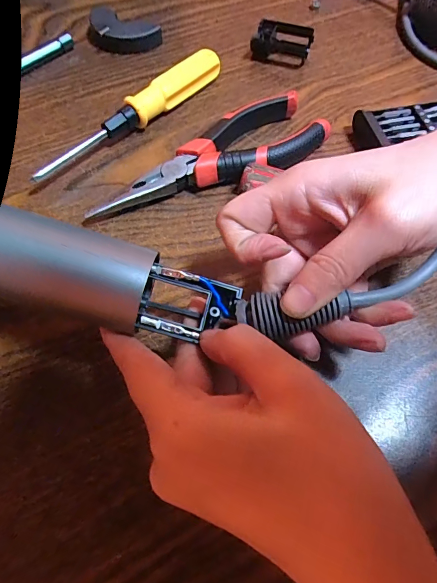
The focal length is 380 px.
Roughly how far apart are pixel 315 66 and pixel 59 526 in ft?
1.097

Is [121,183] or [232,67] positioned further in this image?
[232,67]

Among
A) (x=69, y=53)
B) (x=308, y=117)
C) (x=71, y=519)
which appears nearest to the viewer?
(x=71, y=519)

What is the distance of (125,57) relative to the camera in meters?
0.294

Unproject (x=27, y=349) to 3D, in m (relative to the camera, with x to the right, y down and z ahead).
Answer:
(-0.095, 0.029, 0.190)

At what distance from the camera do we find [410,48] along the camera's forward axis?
303 millimetres

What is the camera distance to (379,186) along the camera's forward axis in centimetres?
14.5

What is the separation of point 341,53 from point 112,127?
0.631 feet

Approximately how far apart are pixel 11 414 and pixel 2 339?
0.039 m

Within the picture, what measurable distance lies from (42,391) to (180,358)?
7.3 centimetres

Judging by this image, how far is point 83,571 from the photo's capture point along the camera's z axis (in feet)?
0.490

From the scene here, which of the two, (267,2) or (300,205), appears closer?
(300,205)

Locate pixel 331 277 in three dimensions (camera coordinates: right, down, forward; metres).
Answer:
(0.045, -0.006, 0.151)

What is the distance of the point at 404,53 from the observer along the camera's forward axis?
30.2cm

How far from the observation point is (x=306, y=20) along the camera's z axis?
32.6 centimetres

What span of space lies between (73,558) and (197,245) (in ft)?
0.513

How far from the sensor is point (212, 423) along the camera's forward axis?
119 mm

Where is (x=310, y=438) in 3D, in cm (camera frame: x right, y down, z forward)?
(2.8, 4.5, 11.6)

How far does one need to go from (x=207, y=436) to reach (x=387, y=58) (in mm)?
321

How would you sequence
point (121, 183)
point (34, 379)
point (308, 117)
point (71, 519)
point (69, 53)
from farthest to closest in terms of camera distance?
point (69, 53)
point (308, 117)
point (121, 183)
point (34, 379)
point (71, 519)

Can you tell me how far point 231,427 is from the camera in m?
0.119

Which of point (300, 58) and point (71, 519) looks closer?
point (71, 519)

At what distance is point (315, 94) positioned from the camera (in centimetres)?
28.0
